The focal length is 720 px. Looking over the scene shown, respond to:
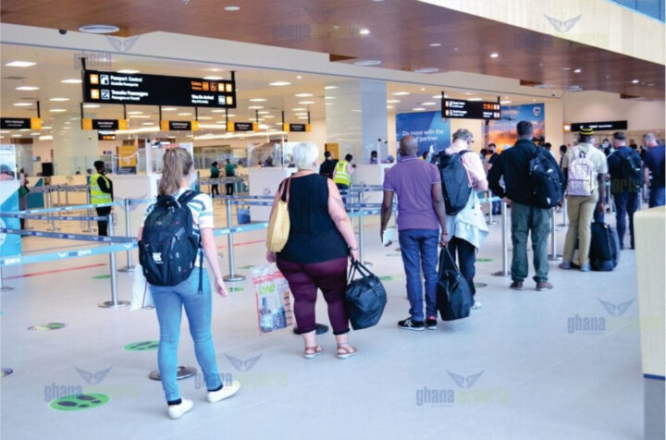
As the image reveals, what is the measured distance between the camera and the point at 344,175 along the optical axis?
623 inches

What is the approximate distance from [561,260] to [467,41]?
3.65 metres

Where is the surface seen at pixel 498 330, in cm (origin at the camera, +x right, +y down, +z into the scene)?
(135, 91, 592)

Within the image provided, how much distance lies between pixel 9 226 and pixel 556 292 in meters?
8.19

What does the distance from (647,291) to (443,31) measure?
7504 millimetres

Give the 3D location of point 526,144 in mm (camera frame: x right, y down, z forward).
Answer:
(1962, -763, 7309)

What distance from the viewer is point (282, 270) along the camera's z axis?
521cm

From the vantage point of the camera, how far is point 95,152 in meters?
26.2

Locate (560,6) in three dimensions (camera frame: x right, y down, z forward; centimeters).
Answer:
(331, -312, 1053)

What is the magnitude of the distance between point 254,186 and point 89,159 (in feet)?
29.0

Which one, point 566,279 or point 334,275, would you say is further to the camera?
point 566,279

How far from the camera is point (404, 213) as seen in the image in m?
5.91

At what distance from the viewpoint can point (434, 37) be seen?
410 inches

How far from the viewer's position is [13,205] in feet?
33.8

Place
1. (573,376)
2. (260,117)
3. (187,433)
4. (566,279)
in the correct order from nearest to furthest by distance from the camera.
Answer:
(187,433) → (573,376) → (566,279) → (260,117)

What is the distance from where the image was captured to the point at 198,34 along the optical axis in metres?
9.87

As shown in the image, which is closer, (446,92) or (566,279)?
(566,279)

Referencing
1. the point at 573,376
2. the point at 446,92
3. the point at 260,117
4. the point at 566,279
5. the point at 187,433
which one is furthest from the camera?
the point at 260,117

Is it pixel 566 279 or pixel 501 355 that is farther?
pixel 566 279

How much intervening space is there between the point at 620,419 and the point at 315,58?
13664 mm

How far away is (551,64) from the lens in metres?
14.2

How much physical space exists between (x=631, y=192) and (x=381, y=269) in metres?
3.78

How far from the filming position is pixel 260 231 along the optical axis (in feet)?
48.9
